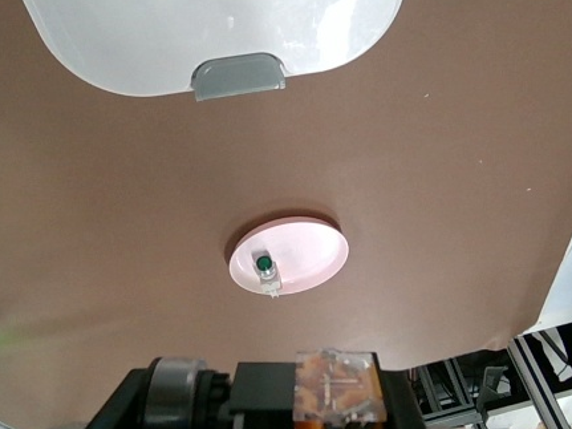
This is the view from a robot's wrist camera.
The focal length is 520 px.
- Which is at less depth: the point at (x=393, y=250) or the point at (x=25, y=118)? Format: JSON
- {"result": "point at (x=25, y=118)"}
- depth check: the point at (x=408, y=243) vs the point at (x=490, y=161), which is farther
Format: JSON
- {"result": "point at (x=408, y=243)"}
- Would you say the point at (x=511, y=189) lies more than 120 centimetres from where the camera is? Format: JSON
- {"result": false}
- how far away is the point at (x=366, y=72) from the camera in this shot
(Unit: cm) Format: JSON
- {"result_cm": 56.6}
